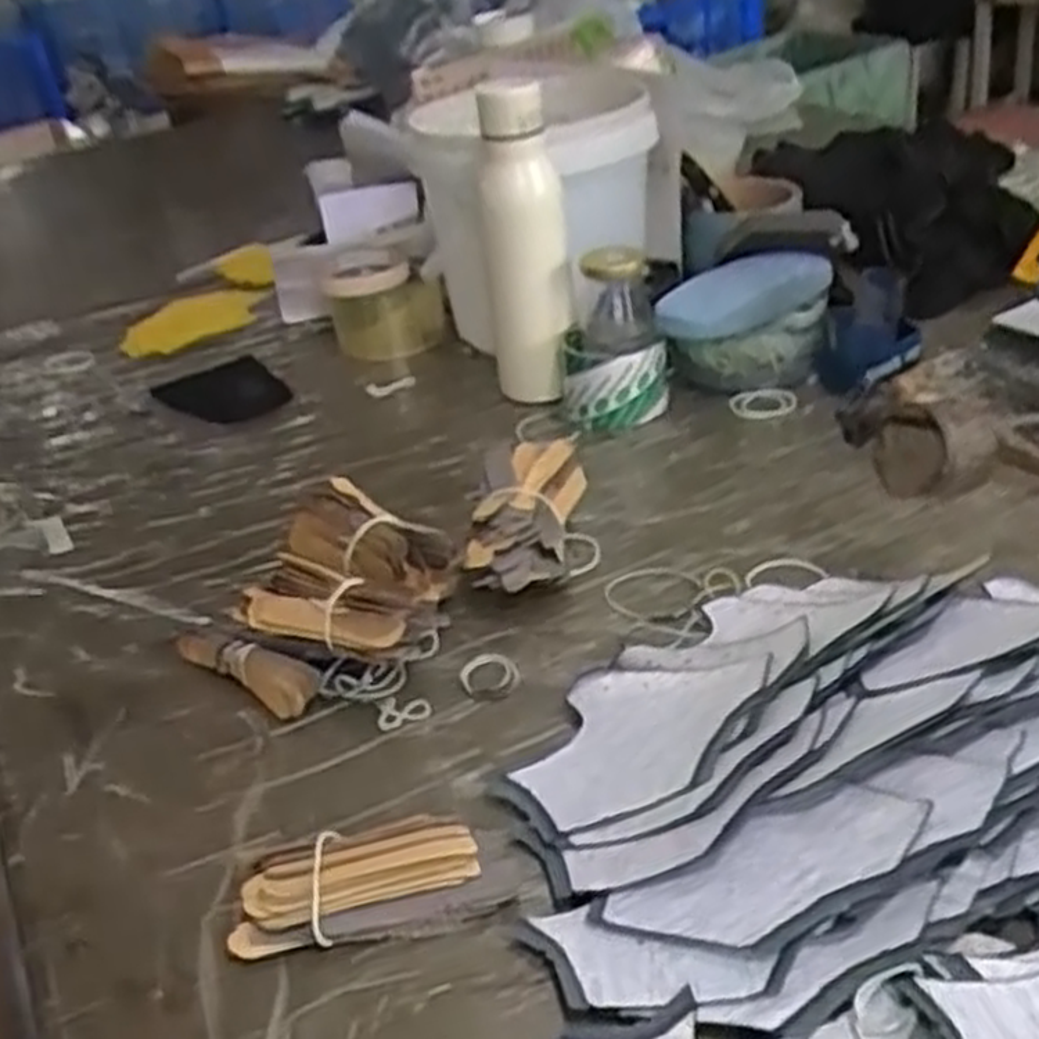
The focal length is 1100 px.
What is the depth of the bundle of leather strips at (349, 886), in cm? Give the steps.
Endpoints: (226, 942), (473, 835)
Physical span: about 11.8 cm
Span in the image = sqrt((473 - 226)^2 + (942 - 835)^2) = 269 px
Depth = focal length * physical span / span in the image = 1100 * 11.8 / 269 = 48.3 cm
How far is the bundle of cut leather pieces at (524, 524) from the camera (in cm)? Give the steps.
Endpoints: (550, 440), (512, 594)
Physical span: about 10.1 cm
Span in the image = sqrt((550 - 512)^2 + (594 - 440)^2) = 159 px
Depth = focal length * physical span / span in the image = 1100 * 10.1 / 159 = 69.9 cm
